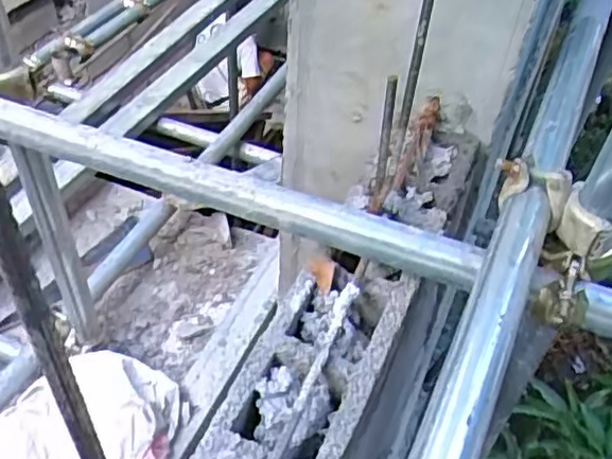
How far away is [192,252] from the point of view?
165.9 centimetres

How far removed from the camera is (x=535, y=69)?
2.845 feet

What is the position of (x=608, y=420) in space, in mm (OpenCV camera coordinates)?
(944, 596, 2131)

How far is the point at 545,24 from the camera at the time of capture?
2.708 ft

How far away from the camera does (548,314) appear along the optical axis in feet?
2.233

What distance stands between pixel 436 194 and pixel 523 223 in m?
0.193

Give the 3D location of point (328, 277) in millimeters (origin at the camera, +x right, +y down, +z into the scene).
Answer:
(24, 52, 749)

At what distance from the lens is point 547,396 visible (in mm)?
2370

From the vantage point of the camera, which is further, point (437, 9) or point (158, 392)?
point (158, 392)

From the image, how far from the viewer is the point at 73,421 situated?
0.287 metres

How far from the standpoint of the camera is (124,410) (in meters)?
1.145

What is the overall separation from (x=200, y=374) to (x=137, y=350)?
20.8cm

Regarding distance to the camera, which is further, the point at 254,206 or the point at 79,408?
the point at 254,206

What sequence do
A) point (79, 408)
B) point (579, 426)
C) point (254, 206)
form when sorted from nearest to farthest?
point (79, 408) < point (254, 206) < point (579, 426)

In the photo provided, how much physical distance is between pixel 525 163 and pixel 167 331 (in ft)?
3.252

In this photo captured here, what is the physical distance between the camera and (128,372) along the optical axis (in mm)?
1220

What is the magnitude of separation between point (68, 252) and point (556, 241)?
31.99 inches

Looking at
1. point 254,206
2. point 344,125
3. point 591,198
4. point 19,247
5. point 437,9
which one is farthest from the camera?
point 344,125

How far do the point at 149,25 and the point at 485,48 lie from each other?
2.139m

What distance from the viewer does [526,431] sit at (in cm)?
223.3

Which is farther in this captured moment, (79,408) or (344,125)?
(344,125)

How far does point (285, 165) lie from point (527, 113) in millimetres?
442

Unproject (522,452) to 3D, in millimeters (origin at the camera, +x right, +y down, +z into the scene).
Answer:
(710, 731, 2243)
